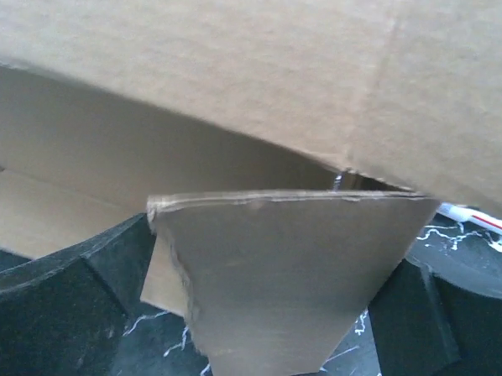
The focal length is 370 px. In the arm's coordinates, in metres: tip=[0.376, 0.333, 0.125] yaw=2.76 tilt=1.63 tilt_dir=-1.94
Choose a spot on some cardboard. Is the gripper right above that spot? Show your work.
Cardboard: pixel (287, 256)
Where the gripper would land: (243, 323)
Gap right in the picture ≈ 0.007 m
Gap up in the picture ≈ -0.044 m (measured in the arm's xy plane; from this camera angle, the point appears above the landing spot)
Picture right, in the arm's axes = (cos(yaw), sin(yaw)) = (cos(2.76), sin(2.76)) = (-0.928, 0.372)
Picture up, in the arm's axes = (-sin(yaw), cos(yaw)) = (-0.372, -0.928)
Move = gap right × picture right + gap up × picture up = 0.007 × (-0.928, 0.372) + (-0.044) × (-0.372, -0.928) = (0.010, 0.043) m
Target = tip + move = (0.376, 0.333) + (0.010, 0.043) = (0.386, 0.376) m
Length of the move = √(0.010² + 0.043²) = 0.044 m
Lined up (within 0.02 m)? 0.044 ≥ 0.02, so no
